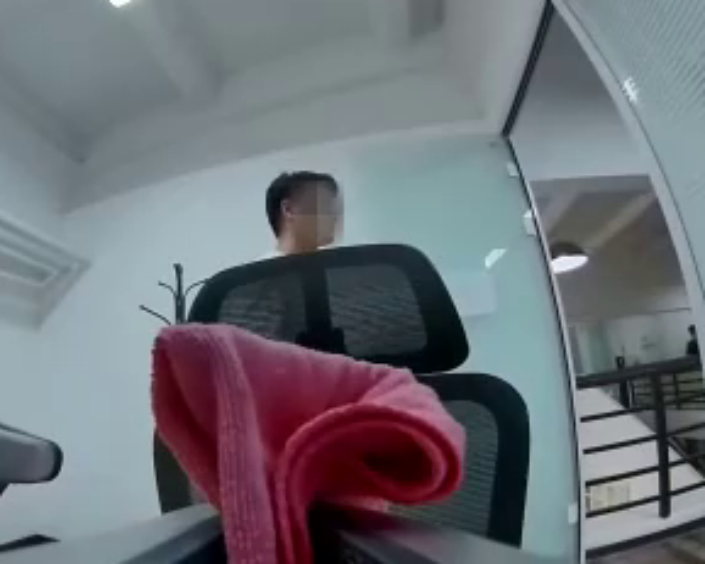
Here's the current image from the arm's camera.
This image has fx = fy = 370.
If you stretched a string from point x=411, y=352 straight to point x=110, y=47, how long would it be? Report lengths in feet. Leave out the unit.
9.3
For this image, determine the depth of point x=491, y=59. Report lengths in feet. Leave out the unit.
6.2
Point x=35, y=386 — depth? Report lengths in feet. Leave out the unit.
6.3
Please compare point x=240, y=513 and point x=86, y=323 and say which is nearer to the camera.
point x=240, y=513
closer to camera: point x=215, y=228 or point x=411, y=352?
point x=411, y=352
